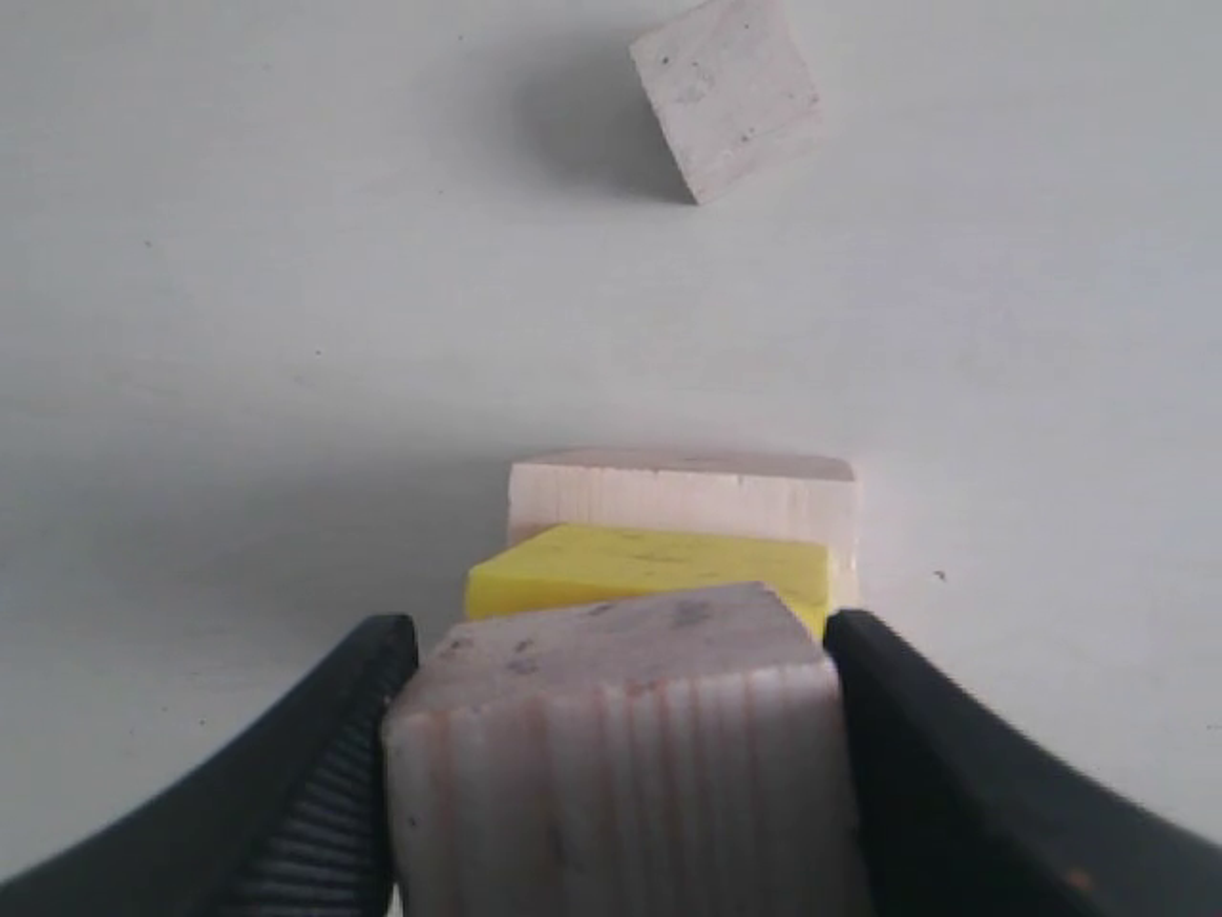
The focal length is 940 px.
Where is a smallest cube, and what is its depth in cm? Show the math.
Position in the image: (722, 71)
Edges: (661, 121), (803, 61)
Apparent size = sqrt((803 - 661)^2 + (121 - 61)^2) = 154 px
Physical size ≈ 3.9 cm
Depth = focal length * physical size / apparent size = 940 * 3.9 / 154 = 23.8 cm
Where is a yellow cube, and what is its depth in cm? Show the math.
Position in the image: (575, 564)
Edges: (471, 568), (828, 588)
Apparent size = sqrt((828 - 471)^2 + (588 - 568)^2) = 358 px
Physical size ≈ 6.2 cm
Depth = focal length * physical size / apparent size = 940 * 6.2 / 358 = 16.3 cm
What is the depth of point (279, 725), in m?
0.09
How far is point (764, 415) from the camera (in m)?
0.29
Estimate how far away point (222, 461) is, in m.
0.33
